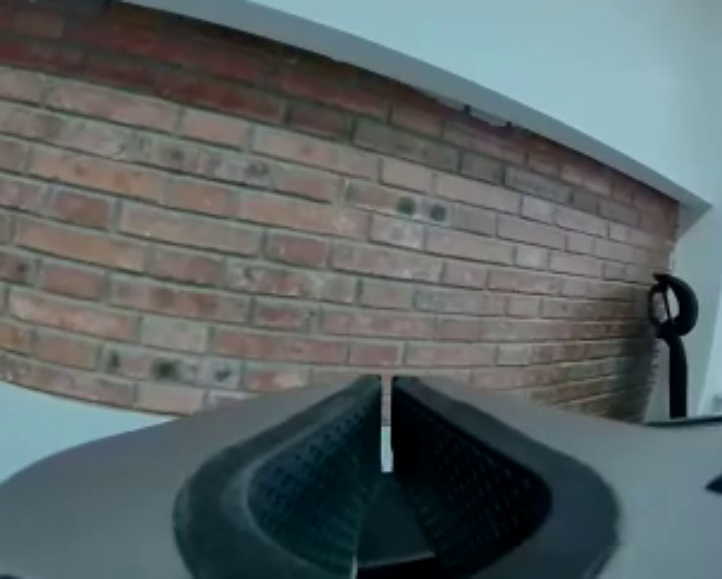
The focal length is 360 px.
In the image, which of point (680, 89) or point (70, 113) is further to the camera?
point (680, 89)

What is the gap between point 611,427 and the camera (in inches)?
2.80

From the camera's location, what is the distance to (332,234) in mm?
624

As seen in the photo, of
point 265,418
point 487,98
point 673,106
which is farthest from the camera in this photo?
point 673,106

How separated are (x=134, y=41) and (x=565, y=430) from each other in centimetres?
70.0

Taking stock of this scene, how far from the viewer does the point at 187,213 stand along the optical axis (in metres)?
0.538

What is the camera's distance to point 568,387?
3.009 ft

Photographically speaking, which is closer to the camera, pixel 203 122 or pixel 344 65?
pixel 203 122

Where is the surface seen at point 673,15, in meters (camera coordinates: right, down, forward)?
(1.043, -0.843, 0.707)

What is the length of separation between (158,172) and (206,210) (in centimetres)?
9.8

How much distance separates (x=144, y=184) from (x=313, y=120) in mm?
300

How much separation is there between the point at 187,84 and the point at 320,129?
23.8 cm

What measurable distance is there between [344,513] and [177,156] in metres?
0.574

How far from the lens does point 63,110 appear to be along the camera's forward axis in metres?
0.435

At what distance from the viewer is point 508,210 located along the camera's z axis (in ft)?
2.443

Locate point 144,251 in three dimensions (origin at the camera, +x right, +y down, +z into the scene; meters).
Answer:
(-0.343, -0.048, 0.529)

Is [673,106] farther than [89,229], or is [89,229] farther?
[673,106]

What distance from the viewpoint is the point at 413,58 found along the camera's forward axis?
0.471 metres

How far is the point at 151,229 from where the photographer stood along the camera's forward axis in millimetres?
526

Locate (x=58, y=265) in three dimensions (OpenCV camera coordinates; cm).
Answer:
(-47.8, -1.3, 48.6)

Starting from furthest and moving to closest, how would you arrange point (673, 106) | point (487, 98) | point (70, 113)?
point (673, 106), point (487, 98), point (70, 113)

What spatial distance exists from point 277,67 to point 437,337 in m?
0.597

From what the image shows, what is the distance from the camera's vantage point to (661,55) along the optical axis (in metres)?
0.698
